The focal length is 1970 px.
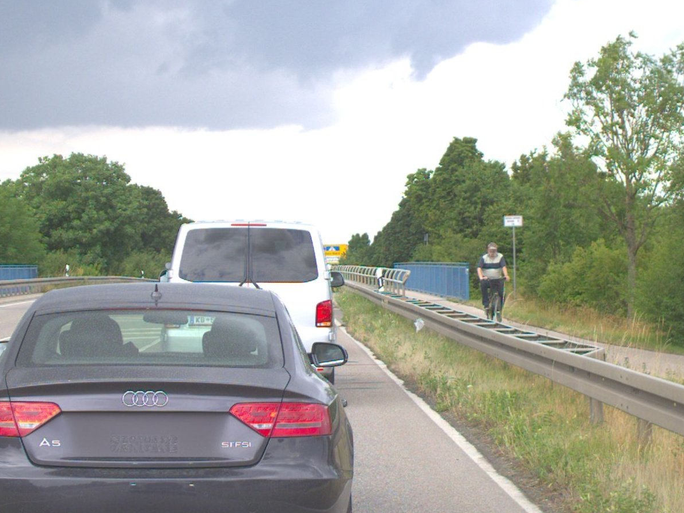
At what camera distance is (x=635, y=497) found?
36.4 feet

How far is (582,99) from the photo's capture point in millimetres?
43435

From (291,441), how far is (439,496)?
4.90 meters

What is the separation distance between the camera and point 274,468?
26.4ft

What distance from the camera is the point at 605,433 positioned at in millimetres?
15199

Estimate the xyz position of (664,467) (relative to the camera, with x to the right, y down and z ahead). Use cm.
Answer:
(200, 130, 1230)

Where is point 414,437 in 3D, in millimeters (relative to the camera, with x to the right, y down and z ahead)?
(631, 1569, 17209)

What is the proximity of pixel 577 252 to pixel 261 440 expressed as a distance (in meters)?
49.9

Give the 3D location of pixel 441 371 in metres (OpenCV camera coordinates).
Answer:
(1.27, 1.45, 25.05)

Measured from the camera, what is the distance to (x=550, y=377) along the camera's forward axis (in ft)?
69.1

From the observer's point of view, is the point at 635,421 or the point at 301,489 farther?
the point at 635,421

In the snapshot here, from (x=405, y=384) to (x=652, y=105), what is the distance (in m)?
20.5

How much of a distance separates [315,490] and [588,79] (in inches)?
1406

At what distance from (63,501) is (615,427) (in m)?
8.28

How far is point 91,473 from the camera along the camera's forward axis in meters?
8.03

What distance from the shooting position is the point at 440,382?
23382 mm

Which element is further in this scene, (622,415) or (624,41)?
(624,41)

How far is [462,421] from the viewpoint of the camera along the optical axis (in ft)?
62.7

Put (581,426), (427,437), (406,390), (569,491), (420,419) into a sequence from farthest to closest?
1. (406,390)
2. (420,419)
3. (427,437)
4. (581,426)
5. (569,491)

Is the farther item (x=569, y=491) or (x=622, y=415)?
(x=622, y=415)

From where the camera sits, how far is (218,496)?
8007 mm

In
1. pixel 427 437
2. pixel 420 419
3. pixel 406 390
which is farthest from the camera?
pixel 406 390

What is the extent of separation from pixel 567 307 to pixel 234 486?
138ft
